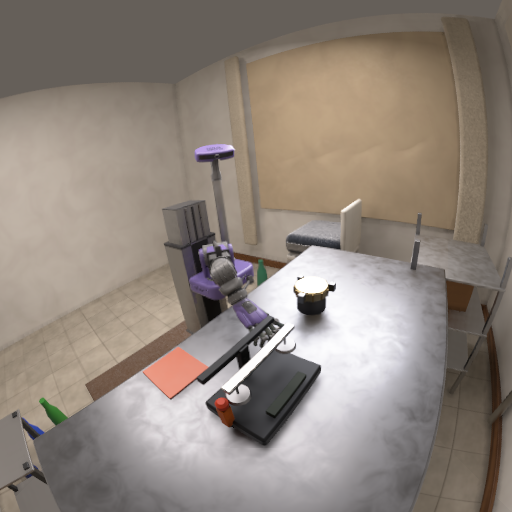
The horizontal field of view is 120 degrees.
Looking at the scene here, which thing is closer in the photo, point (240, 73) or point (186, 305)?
point (186, 305)

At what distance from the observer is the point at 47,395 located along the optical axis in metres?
1.223

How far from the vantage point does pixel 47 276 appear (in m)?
2.103

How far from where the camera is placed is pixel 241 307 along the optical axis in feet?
2.271

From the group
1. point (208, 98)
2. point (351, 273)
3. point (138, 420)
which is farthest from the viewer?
point (208, 98)

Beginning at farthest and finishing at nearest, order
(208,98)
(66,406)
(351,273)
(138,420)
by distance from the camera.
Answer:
(208,98) → (66,406) → (351,273) → (138,420)

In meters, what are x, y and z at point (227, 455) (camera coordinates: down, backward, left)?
(0.424, -0.397, 0.061)

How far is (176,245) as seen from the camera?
1.329 m

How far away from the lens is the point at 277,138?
7.632 ft

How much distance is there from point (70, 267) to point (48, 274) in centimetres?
30.2

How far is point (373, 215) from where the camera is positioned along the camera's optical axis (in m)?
2.035

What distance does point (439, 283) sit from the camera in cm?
88.2

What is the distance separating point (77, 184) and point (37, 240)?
31.60 inches

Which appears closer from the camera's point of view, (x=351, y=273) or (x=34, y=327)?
(x=351, y=273)

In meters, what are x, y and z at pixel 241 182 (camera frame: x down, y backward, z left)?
(-0.841, -2.710, 0.166)

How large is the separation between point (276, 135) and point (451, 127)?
66.53 inches

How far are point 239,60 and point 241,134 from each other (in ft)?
3.174

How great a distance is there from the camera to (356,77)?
160.0cm

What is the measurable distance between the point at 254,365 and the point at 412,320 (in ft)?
1.974

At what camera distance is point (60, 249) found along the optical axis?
2207 millimetres

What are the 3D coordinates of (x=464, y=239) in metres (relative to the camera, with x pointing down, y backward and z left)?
(-0.134, -1.480, -1.696)

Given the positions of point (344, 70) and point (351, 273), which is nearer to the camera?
point (351, 273)

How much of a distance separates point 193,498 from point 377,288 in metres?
0.957
